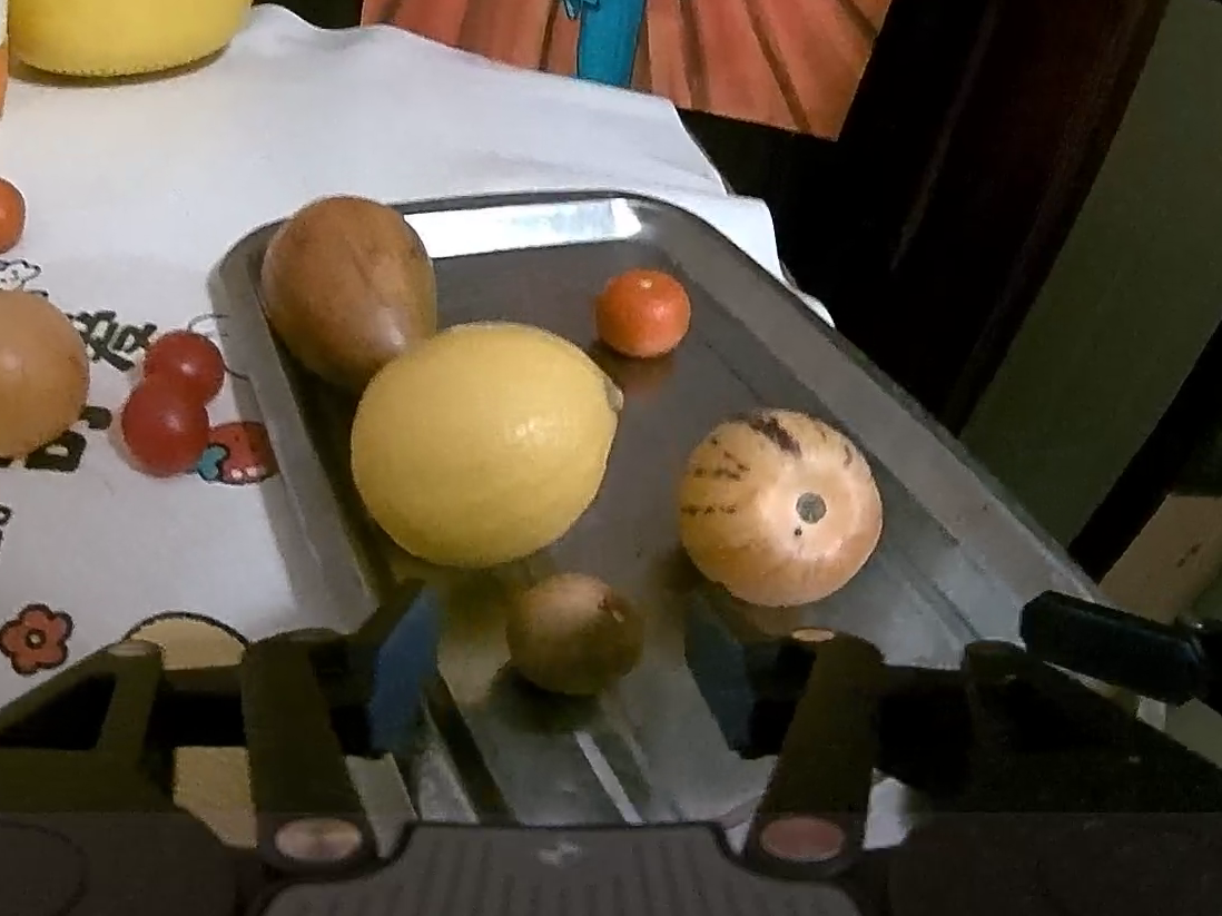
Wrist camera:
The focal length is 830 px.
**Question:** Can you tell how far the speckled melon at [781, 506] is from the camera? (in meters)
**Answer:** 0.189 m

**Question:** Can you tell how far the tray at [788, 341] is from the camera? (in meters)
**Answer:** 0.305 m

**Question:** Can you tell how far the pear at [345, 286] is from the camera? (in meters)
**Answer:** 0.221 m

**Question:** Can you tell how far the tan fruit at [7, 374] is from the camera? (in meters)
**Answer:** 0.175 m

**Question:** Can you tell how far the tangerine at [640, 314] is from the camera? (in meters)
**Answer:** 0.276 m

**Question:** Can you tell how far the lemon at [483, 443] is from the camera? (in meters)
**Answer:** 0.175 m

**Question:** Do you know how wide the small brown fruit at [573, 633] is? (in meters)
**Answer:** 0.029 m

